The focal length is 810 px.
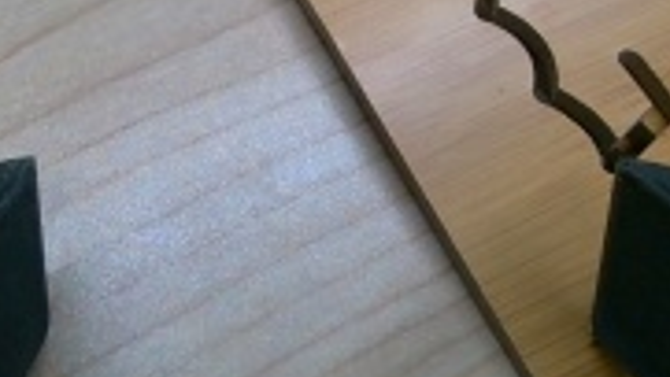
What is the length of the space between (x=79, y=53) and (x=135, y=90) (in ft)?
0.037

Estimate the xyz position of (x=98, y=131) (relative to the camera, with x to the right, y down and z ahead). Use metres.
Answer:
(-0.035, -0.009, 0.116)

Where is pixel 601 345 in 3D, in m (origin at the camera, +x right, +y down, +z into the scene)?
(0.034, 0.020, 0.109)

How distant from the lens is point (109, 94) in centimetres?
11.9

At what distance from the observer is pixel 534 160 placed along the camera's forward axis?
124mm

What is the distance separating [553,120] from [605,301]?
0.035 m

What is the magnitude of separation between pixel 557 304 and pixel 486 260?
0.035 ft

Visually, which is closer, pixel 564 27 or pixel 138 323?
pixel 138 323

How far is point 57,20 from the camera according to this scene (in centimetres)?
12.4

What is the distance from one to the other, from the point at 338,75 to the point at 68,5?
1.79 inches

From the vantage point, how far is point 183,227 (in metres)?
0.111

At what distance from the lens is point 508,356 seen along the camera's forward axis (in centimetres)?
11.1

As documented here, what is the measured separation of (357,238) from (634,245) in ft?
0.125

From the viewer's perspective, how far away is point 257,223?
0.373 feet

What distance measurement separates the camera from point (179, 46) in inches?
4.97

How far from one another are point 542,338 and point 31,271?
67mm

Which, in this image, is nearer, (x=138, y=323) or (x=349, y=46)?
(x=138, y=323)

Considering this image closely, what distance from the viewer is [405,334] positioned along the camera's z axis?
11.0cm

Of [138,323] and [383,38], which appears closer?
[138,323]

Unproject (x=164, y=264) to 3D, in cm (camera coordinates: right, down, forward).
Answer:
(-2.3, 1.0, 10.8)

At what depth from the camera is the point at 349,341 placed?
4.25 inches
